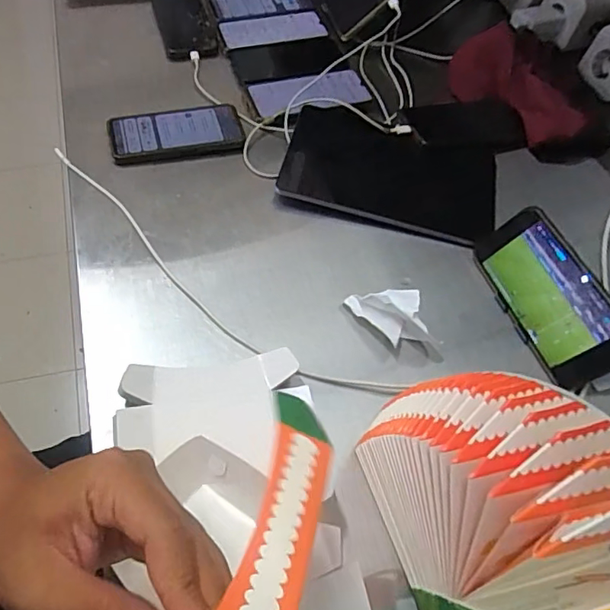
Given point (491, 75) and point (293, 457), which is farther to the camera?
point (491, 75)

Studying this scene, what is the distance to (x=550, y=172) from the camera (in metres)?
0.721

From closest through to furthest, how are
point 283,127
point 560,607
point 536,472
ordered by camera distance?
point 536,472 → point 560,607 → point 283,127

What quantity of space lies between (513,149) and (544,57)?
18.1cm

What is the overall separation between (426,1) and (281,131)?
0.466 m

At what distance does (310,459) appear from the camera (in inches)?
10.58

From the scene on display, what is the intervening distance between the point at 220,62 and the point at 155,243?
0.369 m

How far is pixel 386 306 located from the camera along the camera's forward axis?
53.9cm

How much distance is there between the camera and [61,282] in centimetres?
143.1

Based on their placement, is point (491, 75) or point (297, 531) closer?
point (297, 531)

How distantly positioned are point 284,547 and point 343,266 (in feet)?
1.268

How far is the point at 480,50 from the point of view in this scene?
797 mm

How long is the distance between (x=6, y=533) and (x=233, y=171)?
506mm

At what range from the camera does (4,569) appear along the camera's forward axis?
229mm

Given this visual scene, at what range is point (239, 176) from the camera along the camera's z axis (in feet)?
2.128

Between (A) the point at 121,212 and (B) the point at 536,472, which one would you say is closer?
(B) the point at 536,472

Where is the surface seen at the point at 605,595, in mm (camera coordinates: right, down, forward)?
(164, 164, 338)

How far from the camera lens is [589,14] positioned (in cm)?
84.3

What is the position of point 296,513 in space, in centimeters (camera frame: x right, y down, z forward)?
(-0.7, 9.7, 24.9)

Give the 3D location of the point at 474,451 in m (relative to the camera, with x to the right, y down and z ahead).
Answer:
(0.092, 0.084, 0.324)

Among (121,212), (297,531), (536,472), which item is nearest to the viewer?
(297,531)

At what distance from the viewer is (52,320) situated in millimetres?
1389

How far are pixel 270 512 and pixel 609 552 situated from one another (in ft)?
0.853
